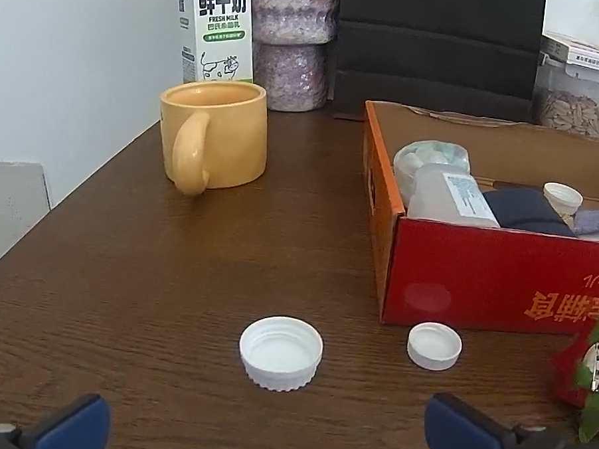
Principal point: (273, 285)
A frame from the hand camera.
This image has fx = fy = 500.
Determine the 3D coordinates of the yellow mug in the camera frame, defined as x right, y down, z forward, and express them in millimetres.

(-44, -117, 399)

